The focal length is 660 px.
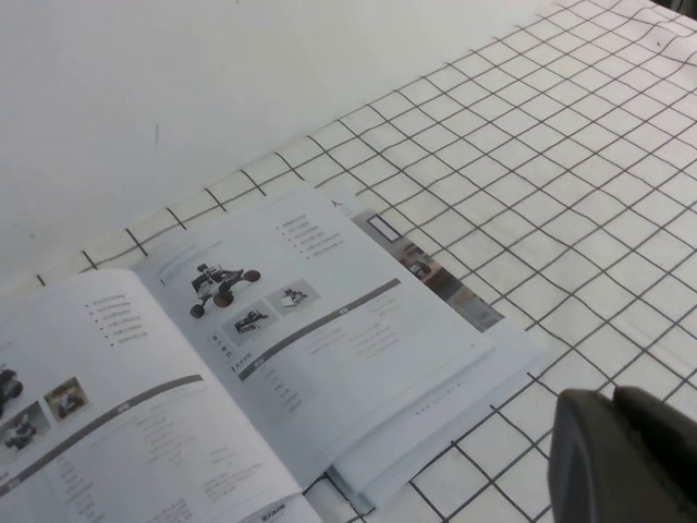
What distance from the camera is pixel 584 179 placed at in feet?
2.460

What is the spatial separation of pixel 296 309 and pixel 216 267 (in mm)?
95

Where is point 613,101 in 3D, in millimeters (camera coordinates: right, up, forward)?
(345, 217, 850)

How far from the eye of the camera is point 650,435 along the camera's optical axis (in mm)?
93

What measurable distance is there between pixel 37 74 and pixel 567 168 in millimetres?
555

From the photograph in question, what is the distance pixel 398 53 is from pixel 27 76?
43.2 cm

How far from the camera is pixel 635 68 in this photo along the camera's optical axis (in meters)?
0.906

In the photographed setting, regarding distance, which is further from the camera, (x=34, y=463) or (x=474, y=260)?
(x=474, y=260)

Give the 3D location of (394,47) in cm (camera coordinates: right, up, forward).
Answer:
(6.0, 26.5, 78.4)

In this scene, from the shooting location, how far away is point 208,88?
2.091 ft

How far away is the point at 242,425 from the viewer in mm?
497

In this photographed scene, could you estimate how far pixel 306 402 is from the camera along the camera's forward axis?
53.0 cm

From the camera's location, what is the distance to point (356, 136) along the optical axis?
808mm

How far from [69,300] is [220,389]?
15.8cm

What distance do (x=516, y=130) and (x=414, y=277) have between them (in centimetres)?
29.1

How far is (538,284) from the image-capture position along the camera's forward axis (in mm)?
644

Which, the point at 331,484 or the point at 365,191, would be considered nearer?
the point at 331,484

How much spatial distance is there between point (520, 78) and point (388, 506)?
0.623m

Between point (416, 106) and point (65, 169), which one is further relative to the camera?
point (416, 106)

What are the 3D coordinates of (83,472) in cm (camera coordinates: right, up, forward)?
(-17.8, -13.8, 45.4)

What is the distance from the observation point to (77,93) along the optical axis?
0.549m
